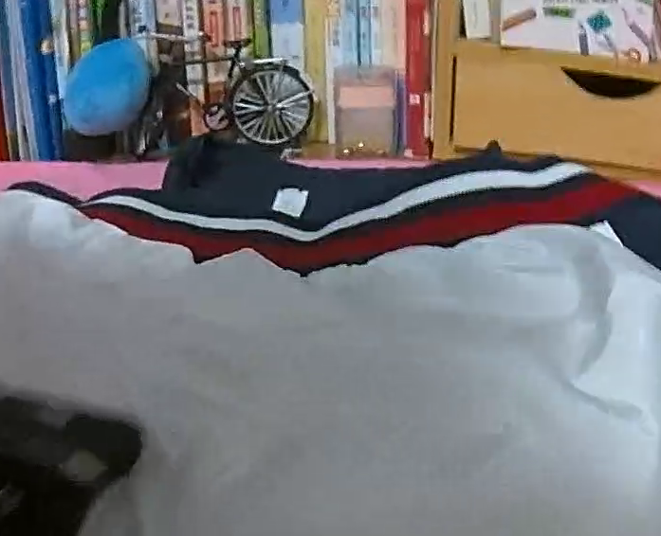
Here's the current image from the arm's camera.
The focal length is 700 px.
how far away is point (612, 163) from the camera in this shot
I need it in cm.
48.4 cm.

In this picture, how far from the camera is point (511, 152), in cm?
49.9 cm.

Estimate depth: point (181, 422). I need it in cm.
18.5 cm.

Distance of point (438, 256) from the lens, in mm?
242 mm.

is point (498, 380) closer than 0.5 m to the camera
Yes.

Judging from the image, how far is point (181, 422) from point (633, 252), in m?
0.149 m.

